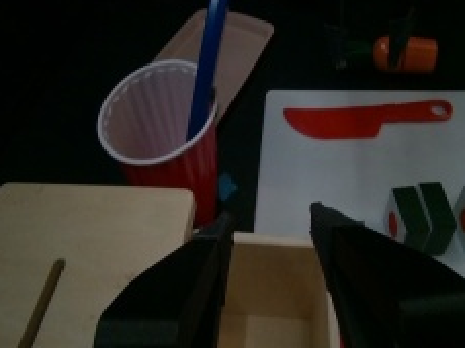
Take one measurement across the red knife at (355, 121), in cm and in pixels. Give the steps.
Physical size ≈ 17.6 cm
Edges: (292, 125), (450, 116)
Size in the image = √((450 - 292)² + (125 - 116)²) = 158 px
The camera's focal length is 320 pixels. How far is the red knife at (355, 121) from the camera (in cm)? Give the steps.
Depth = focal length × physical size / size in the image = 320 × 17.6 / 158 = 35.6 cm
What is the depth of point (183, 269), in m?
0.09
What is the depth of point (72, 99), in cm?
42.8
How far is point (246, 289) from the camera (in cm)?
22.7
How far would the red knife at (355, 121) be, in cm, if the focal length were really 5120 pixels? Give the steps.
Depth = focal length × physical size / size in the image = 5120 × 17.6 / 158 = 570.3 cm
